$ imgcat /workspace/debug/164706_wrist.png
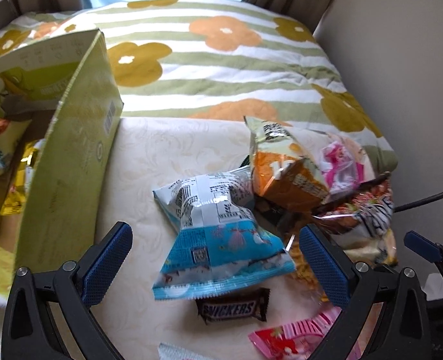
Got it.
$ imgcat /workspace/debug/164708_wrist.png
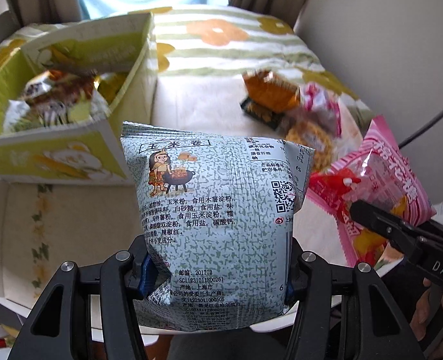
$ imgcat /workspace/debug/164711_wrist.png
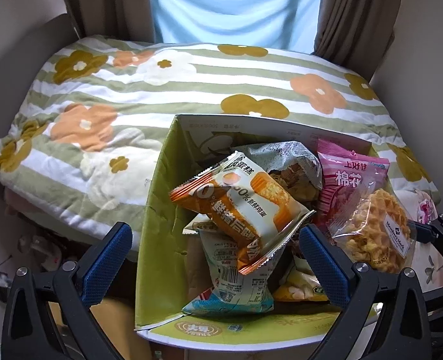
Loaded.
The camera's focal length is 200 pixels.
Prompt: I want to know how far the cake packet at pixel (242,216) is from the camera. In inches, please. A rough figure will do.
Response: That's 7 inches.

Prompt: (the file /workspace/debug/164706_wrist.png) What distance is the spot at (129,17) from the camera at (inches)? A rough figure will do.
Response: Roughly 24 inches.

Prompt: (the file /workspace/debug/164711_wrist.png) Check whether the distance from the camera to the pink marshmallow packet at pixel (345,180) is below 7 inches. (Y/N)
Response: N.

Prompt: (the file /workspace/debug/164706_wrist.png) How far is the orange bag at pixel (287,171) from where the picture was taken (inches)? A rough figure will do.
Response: It's 7 inches away.

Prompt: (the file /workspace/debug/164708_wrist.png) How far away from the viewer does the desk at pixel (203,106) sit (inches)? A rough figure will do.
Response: Somewhere near 12 inches.

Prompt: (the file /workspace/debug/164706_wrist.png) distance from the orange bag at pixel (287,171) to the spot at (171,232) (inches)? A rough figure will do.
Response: Just about 5 inches.

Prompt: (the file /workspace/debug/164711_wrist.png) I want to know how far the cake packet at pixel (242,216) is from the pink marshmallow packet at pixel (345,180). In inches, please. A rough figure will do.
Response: Looks like 6 inches.

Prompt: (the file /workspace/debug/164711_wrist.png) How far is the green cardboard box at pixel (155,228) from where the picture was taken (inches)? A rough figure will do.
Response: Roughly 8 inches from the viewpoint.

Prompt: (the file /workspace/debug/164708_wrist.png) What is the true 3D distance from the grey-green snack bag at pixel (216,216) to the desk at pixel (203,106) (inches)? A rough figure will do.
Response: That's roughly 11 inches.

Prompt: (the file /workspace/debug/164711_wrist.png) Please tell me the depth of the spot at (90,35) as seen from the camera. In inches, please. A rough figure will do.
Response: I'd estimate 31 inches.

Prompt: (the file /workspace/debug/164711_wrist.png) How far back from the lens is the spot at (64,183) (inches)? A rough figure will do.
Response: Maybe 18 inches.

